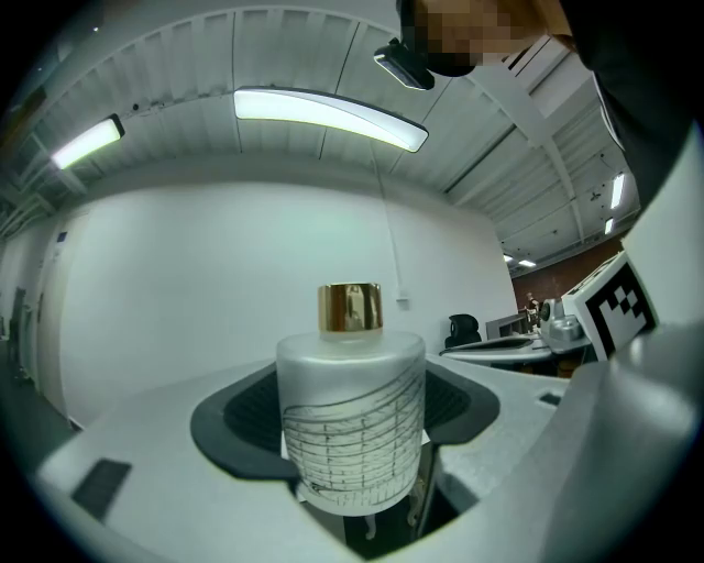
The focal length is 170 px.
Q: How far away from the viewer does pixel [455, 156] sit? Reply in plain English.
A: Around 52.0 inches.
Q: What's the depth of pixel [367, 272] in this frame? Reply in plain English.
A: Maybe 44.1 inches.
Q: Which is closer to the camera if you compare pixel [415, 313] and pixel [257, 233]? Reply in plain English.
A: The nearer one is pixel [257, 233].
Q: distance from camera to pixel [308, 131]? Reply in plain English.
A: It's about 43.1 inches away.
Q: I want the one farther from the camera, pixel [341, 276] or pixel [486, 256]. Reply in plain English.
A: Looks like pixel [486, 256].
